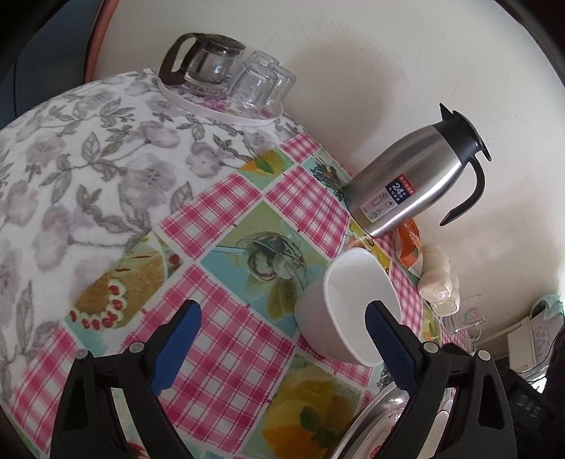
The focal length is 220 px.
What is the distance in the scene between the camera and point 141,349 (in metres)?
0.064

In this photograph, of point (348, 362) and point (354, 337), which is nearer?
point (348, 362)

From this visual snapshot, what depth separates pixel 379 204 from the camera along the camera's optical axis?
0.327 m

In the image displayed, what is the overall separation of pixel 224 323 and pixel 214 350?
0.025 m

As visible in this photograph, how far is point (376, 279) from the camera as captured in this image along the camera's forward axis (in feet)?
0.733

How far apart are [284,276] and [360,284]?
0.089m

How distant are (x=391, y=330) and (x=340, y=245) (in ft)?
0.738

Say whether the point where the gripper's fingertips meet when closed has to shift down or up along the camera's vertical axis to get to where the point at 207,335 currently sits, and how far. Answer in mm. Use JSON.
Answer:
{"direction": "down", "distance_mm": 39}

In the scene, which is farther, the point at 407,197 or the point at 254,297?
the point at 407,197

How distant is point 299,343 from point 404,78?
1.665 feet

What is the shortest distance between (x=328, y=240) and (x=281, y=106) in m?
0.307

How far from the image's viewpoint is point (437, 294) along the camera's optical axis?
1.174 ft

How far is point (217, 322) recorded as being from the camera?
16.6cm

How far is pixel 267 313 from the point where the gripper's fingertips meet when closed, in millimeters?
72

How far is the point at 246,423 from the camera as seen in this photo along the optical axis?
0.131 m

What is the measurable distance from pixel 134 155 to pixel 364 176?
1.134 ft

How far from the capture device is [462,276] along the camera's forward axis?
0.484 m

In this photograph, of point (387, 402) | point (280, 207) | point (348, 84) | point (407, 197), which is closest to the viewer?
point (387, 402)

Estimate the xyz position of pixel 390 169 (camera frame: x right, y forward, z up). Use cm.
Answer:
(17.1, 29.8, 11.6)

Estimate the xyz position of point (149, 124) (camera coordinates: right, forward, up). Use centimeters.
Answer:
(-17.6, 21.7, 15.8)

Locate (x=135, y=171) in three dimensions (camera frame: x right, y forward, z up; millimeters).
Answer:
(-154, 181, 75)

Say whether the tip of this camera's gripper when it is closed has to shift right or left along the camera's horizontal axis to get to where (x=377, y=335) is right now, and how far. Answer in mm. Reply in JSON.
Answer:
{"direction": "right", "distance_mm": 47}

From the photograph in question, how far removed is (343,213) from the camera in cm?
35.6

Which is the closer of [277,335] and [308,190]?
[277,335]

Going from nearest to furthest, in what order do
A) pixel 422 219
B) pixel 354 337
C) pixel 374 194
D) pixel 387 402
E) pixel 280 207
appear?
1. pixel 387 402
2. pixel 354 337
3. pixel 280 207
4. pixel 374 194
5. pixel 422 219

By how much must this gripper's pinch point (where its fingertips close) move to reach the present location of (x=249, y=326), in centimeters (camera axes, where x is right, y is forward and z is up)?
(-2.8, 4.8, -3.8)

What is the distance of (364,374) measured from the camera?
219 mm
